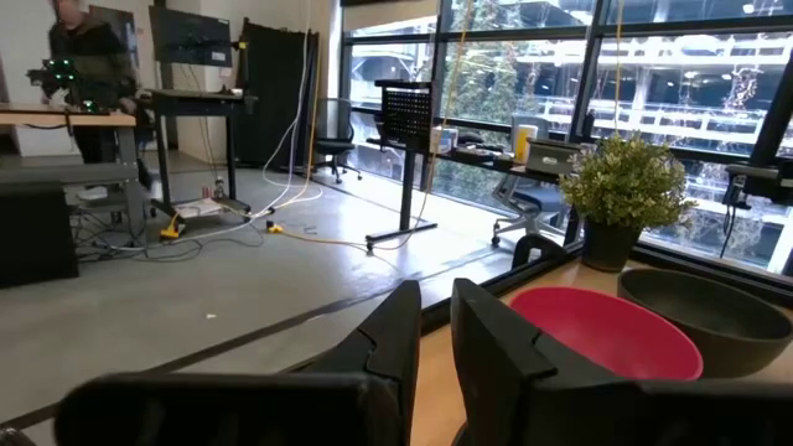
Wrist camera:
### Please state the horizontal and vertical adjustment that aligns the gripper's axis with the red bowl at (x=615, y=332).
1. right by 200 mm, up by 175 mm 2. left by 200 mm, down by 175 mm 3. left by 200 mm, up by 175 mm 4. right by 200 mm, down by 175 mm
4

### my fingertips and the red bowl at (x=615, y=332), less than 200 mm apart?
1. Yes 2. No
2

